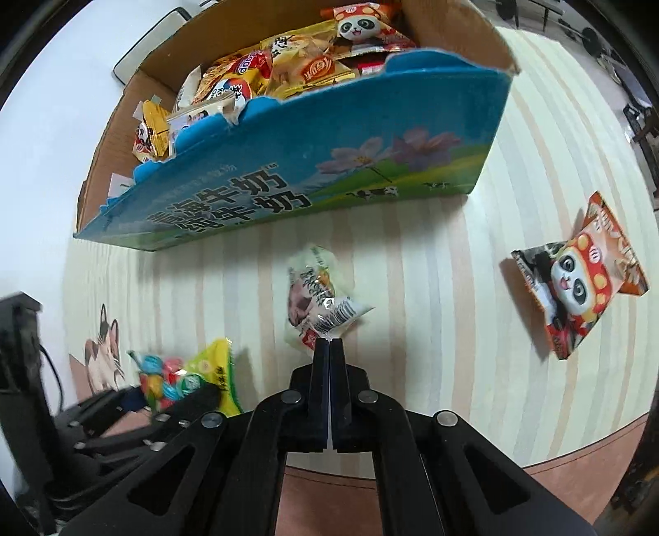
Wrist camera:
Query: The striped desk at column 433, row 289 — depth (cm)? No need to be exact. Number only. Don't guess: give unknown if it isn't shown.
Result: 16
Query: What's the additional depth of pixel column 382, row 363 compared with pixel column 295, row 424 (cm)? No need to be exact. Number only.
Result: 10
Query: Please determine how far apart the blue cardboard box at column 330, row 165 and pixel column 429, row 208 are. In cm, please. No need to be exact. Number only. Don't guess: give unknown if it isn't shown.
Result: 9
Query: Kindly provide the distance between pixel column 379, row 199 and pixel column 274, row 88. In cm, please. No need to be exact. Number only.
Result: 14
